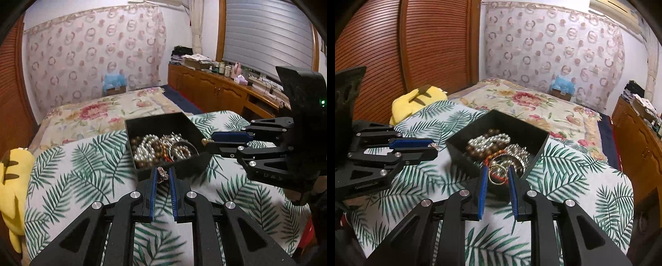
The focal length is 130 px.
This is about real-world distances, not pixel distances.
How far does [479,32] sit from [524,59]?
3.050 ft

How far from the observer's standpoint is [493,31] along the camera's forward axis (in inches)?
60.86

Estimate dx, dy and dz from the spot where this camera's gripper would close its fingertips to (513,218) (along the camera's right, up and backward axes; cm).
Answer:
(2.1, -7.8, -2.5)

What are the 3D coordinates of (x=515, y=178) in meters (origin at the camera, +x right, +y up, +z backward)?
(0.015, -0.033, -0.099)

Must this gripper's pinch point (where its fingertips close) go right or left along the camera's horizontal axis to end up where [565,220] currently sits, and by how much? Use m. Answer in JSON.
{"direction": "right", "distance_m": 0.039}

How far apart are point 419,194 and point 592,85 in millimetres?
2148

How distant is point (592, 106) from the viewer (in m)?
1.518

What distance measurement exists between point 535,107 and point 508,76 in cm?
126.8

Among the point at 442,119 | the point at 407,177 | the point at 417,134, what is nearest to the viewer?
the point at 407,177

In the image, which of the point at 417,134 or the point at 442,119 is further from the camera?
the point at 442,119

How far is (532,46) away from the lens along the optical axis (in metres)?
1.497

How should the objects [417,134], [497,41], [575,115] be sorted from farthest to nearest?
[497,41], [575,115], [417,134]

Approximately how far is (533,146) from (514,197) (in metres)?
0.164

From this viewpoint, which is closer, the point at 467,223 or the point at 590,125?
the point at 467,223

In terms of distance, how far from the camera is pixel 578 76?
142.5cm

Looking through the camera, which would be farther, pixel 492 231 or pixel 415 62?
pixel 415 62

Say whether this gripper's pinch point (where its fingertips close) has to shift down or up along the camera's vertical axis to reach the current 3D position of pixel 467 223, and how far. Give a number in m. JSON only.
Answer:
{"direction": "down", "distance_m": 0.083}

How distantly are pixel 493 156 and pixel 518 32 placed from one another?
81.60 inches

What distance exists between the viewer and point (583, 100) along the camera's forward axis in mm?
1571

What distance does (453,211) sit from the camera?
2.36 inches

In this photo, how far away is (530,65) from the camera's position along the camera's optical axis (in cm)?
169.6

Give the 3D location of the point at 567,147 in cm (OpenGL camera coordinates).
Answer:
(15.9, -2.1, -25.6)

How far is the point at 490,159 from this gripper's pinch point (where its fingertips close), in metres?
0.079

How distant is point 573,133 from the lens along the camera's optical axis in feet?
2.487

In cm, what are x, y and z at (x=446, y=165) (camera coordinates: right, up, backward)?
(-9.6, -5.2, -21.7)

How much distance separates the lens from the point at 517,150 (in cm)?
22.8

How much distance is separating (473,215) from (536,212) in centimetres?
3.8
